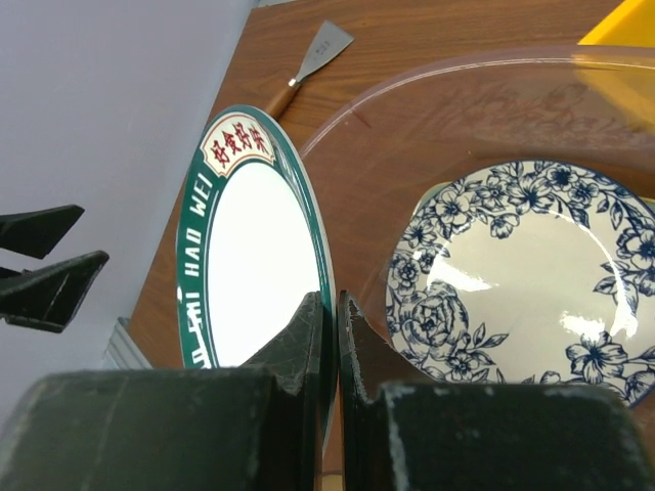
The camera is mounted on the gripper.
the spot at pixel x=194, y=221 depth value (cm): 27.0
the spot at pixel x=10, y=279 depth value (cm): 34.7
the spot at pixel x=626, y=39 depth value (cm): 30.4
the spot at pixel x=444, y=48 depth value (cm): 46.7
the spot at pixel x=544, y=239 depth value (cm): 31.7
